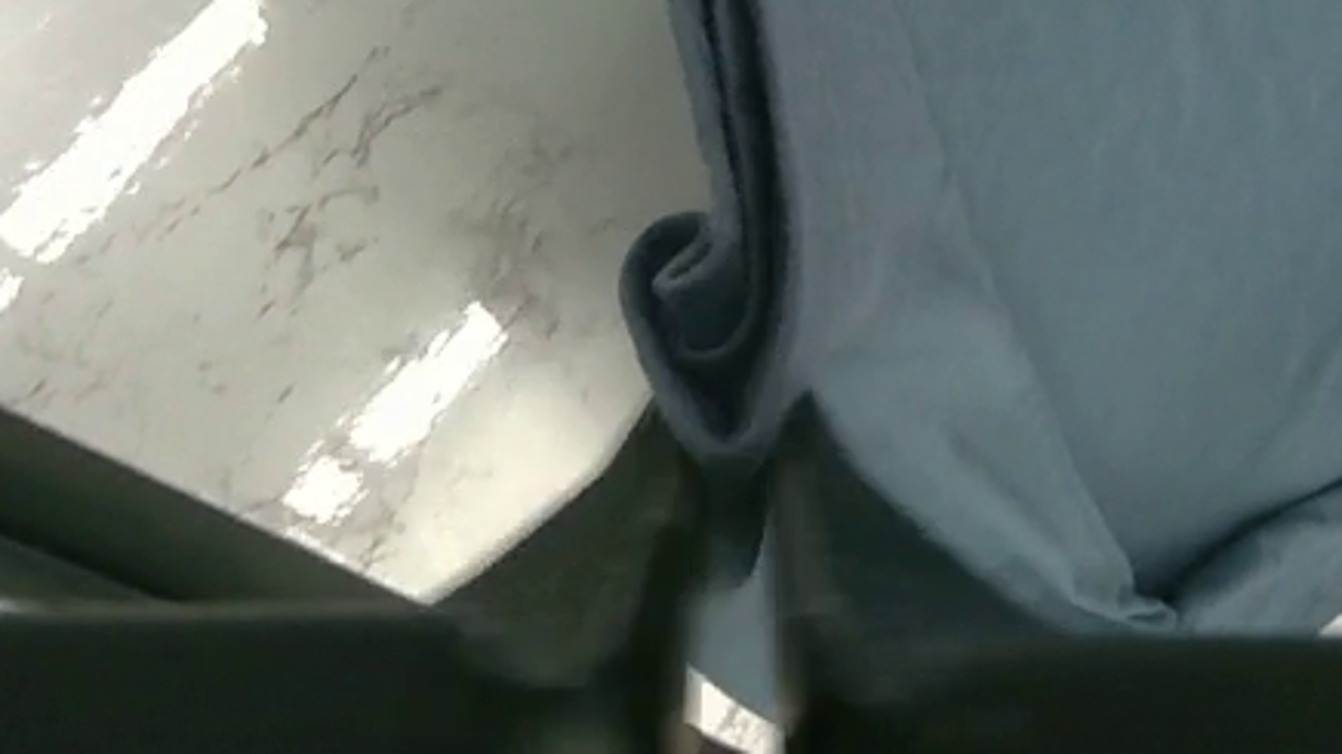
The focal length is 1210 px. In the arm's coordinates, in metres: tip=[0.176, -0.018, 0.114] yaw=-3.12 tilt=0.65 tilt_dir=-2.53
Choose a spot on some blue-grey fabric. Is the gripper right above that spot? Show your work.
Blue-grey fabric: at (1161, 183)
Spot straight below the gripper: (429, 85)
Offset right in the image ≈ 0.219 m
Offset up in the image ≈ -0.084 m
Image right, in the arm's axes = (cos(yaw), sin(yaw)) = (cos(-3.12), sin(-3.12)) = (-1.000, -0.022)
Image up, in the arm's axes = (-sin(yaw), cos(yaw)) = (0.022, -1.000)
Move = offset right * image right + offset up * image up = 0.219 * (-1.000, -0.022) + (-0.084) * (0.022, -1.000) = (-0.221, 0.079) m
Goal = tip + move = (0.176, -0.018) + (-0.221, 0.079) = (-0.045, 0.061) m
Length of the move = sqrt((-0.221)^2 + 0.079^2) = 0.235 m
Lined up (within 0.02 m)? 0.235 >= 0.02, so no
